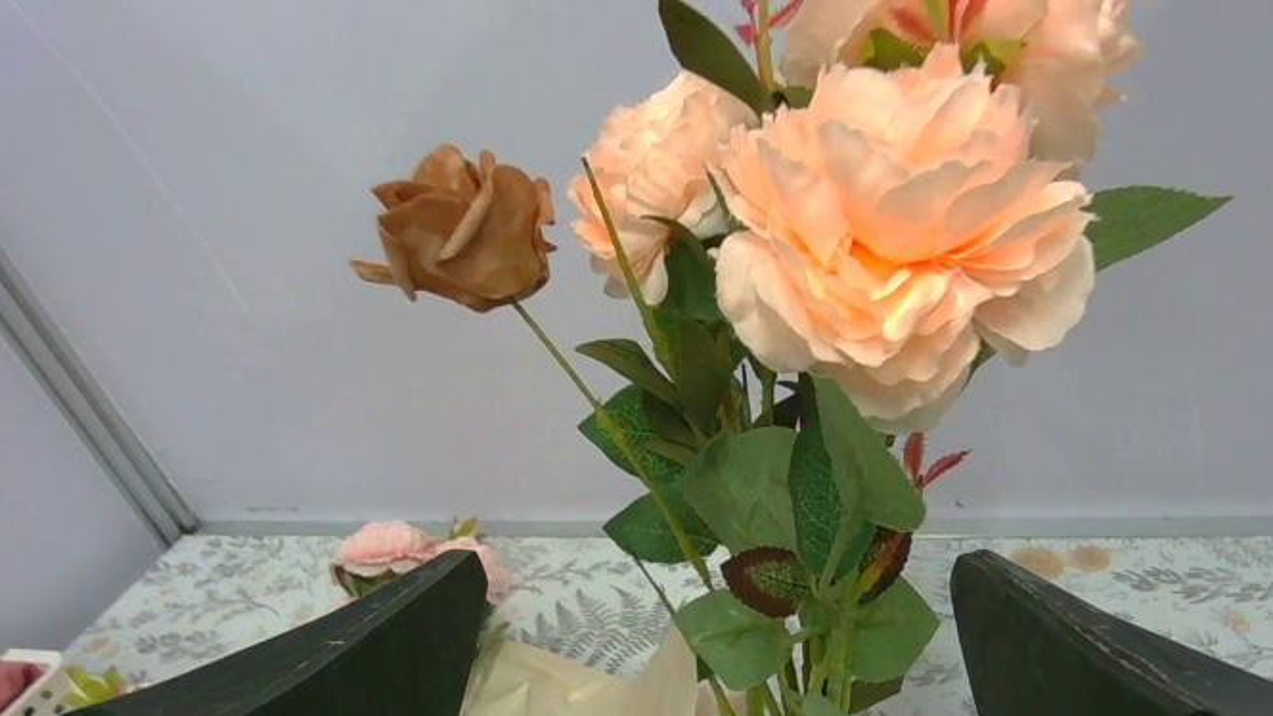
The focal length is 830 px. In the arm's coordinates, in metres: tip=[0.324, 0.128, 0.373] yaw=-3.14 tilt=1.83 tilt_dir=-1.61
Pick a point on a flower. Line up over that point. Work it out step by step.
Flower: at (908, 249)
Spot straight below the gripper: below the picture
Gap right in the picture ≈ 0.042 m
Gap up in the picture ≈ 0.034 m
Picture right, in the arm's axes = (cos(yaw), sin(yaw)) = (cos(-3.14), sin(-3.14)) = (-1.000, -0.002)
Picture up, in the arm's axes = (-sin(yaw), cos(yaw)) = (0.002, -1.000)
Move = gap right × picture right + gap up × picture up = 0.042 × (-1.000, -0.002) + 0.034 × (0.002, -1.000) = (-0.042, -0.034) m
New position = tip + move = (0.324, 0.128) + (-0.042, -0.034) = (0.282, 0.094) m
Distance to move = √((-0.042)² + (-0.034)²) = 0.054 m
Lined up already (within 0.02 m)? 0.054 ≥ 0.02, so no
